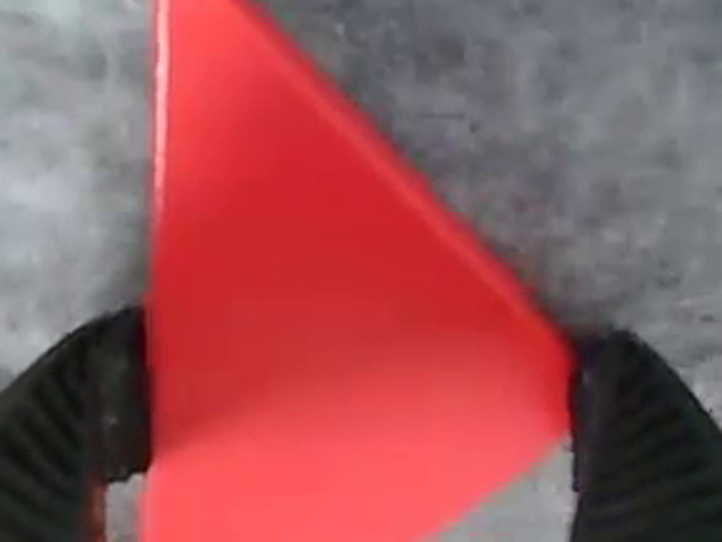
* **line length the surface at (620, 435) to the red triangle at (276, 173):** 4.0 cm
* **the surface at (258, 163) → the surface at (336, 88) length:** 1.0 cm
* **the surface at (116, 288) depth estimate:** 12.3 cm
